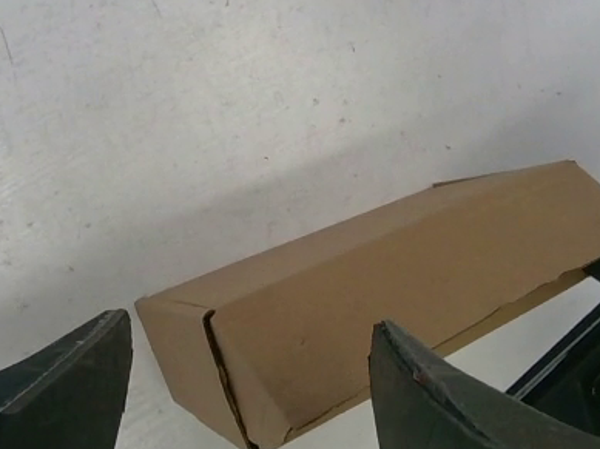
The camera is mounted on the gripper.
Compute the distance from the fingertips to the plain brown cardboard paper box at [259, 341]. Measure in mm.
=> approximately 32 millimetres
